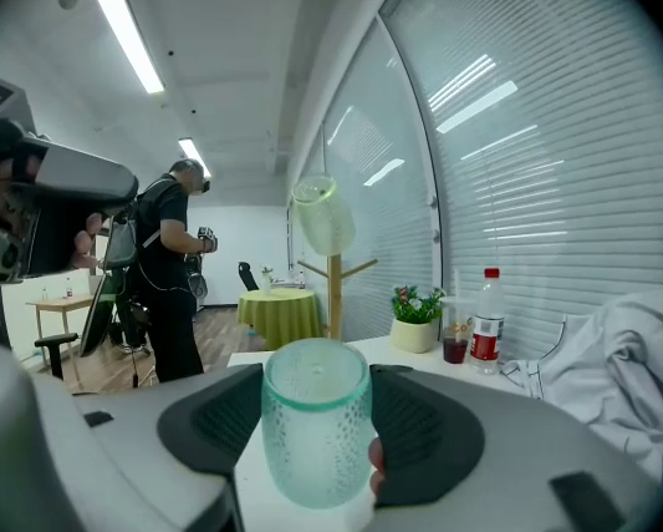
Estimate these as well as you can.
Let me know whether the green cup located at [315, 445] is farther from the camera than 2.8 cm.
yes

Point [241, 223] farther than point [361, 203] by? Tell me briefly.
Something like 303.8 cm.

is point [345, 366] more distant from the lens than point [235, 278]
no

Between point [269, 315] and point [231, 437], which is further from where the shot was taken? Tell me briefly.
Looks like point [269, 315].

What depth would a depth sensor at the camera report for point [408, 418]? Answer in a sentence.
It's roughly 5.9 cm from the lens.

